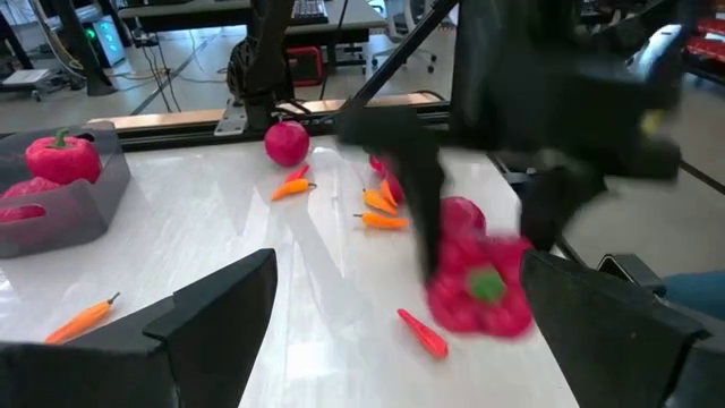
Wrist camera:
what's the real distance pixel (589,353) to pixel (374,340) I'd say 0.271m.
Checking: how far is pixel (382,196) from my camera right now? It's 0.489m away.
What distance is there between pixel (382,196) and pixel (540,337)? About 0.249m.
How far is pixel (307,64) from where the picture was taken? Approximately 3.179m.
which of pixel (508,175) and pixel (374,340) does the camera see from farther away Pixel (508,175), it's more distant.
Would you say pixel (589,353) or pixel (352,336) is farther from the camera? Pixel (352,336) is the more distant one.
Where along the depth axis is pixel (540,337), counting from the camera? It's 0.322m away.
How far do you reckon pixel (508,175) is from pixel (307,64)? About 2.990m.
